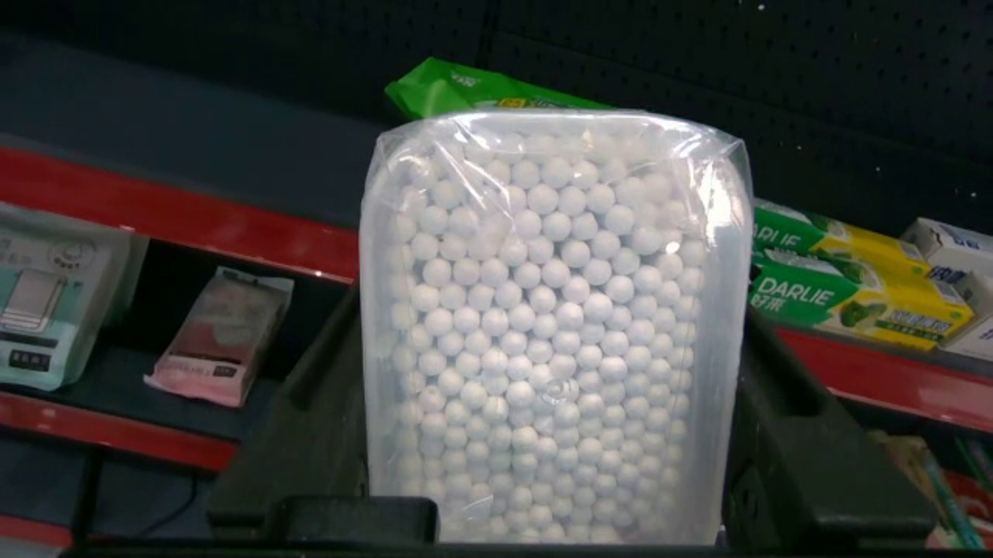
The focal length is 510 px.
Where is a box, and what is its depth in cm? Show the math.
Location: (849, 296)
Edges: (853, 334), (867, 262)
Size in the image = sqrt((867 - 853)^2 + (334 - 262)^2) = 73 px
Physical size ≈ 5.6 cm
Distance = focal length * physical size / size in the image = 510 * 5.6 / 73 = 39.1 cm
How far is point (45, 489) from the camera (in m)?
0.870
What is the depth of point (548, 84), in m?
0.581
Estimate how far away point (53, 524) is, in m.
0.852
